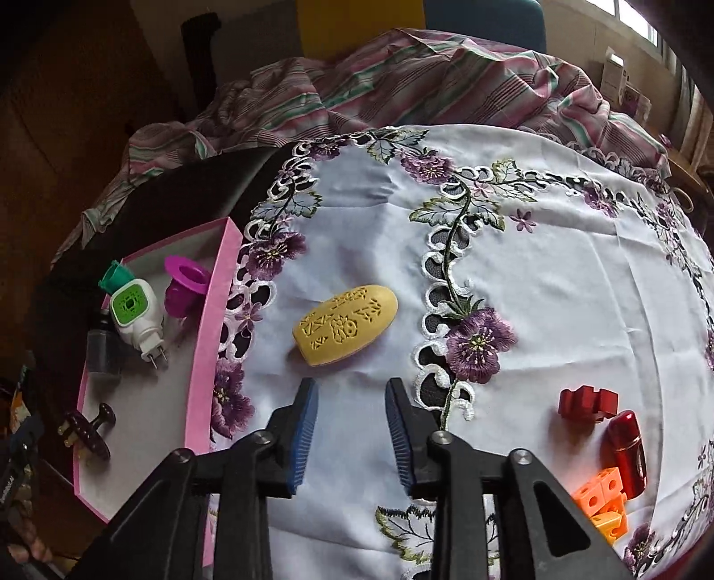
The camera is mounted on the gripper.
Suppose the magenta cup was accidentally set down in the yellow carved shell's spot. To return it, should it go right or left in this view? left
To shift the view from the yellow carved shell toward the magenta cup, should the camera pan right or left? left
